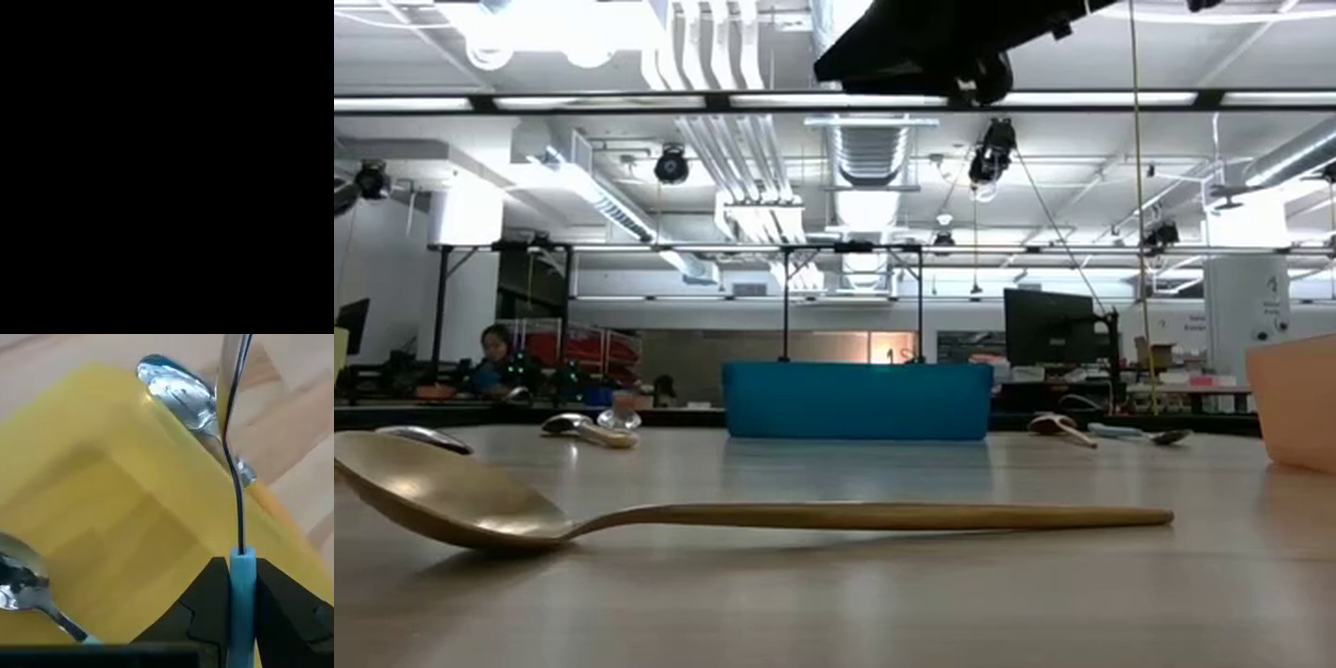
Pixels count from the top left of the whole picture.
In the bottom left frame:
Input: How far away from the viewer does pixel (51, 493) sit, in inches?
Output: 7.1 in
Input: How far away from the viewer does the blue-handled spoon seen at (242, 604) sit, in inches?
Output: 3.3 in
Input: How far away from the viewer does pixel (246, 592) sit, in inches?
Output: 3.3 in
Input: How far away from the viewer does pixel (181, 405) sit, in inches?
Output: 7.9 in
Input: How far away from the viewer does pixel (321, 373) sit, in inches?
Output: 9.8 in
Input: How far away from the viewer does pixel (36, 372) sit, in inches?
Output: 7.4 in
